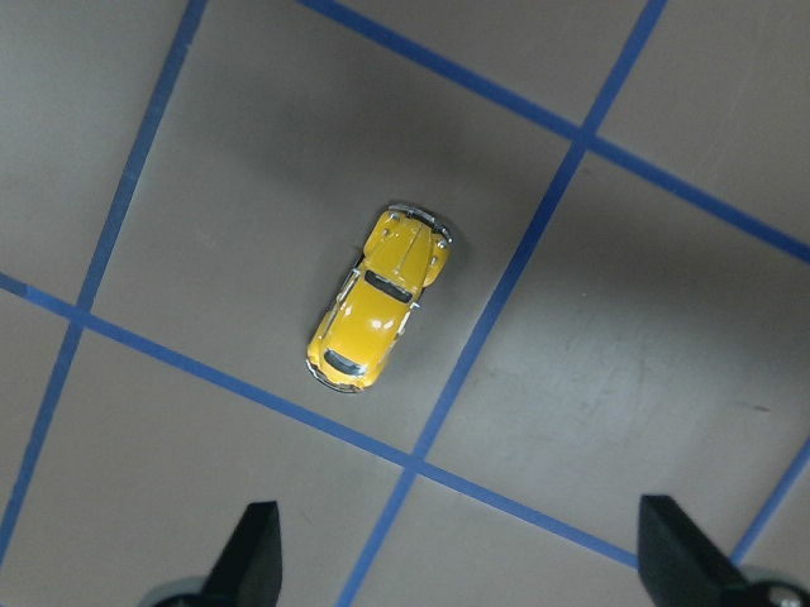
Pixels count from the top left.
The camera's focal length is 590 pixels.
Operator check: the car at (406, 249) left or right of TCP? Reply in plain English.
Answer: Compared with the jaws, the car is off to the left.
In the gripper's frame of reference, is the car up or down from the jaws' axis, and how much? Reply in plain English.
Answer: In the tool frame, the up-or-down offset from the tool line to the car is 7.1 cm up.
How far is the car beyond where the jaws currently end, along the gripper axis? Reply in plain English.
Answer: Moving straight along its axis, the tool tip reaches the level of the car after 19.1 cm.
